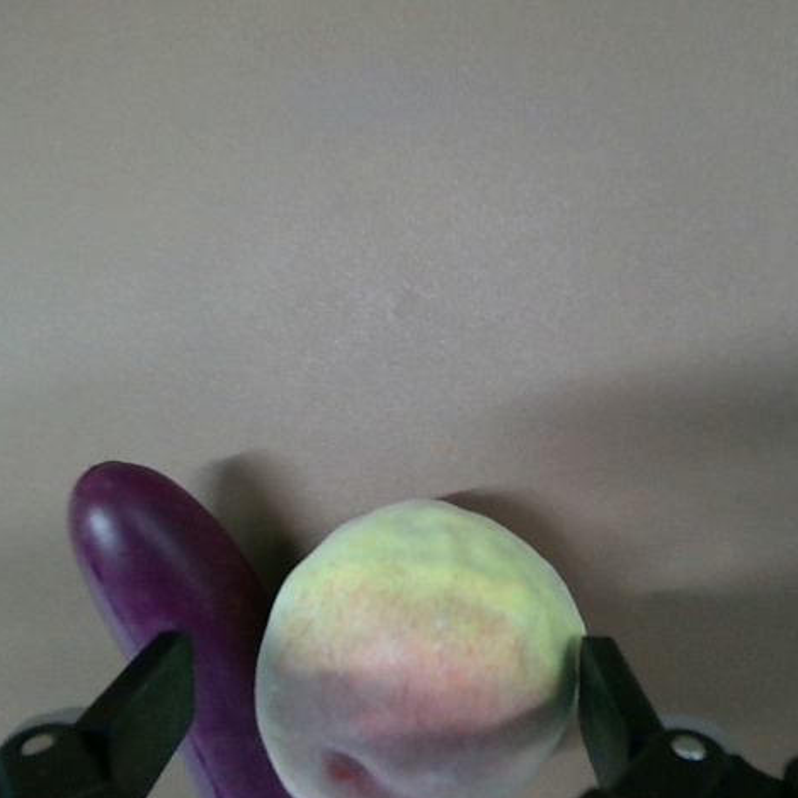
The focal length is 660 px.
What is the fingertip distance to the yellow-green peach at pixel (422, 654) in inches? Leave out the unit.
1.5
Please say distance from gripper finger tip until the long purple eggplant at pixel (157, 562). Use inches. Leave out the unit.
2.4
